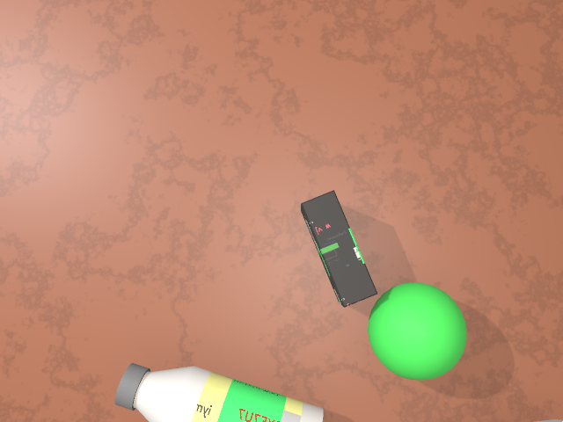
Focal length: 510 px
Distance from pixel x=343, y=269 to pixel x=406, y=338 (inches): 2
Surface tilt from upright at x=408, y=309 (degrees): 53
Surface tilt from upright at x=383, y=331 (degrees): 38
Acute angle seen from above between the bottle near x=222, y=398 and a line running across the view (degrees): 17
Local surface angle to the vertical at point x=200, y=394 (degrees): 52
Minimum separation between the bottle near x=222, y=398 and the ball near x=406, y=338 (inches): 2
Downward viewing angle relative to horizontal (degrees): 84
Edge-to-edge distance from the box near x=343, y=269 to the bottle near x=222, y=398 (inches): 3
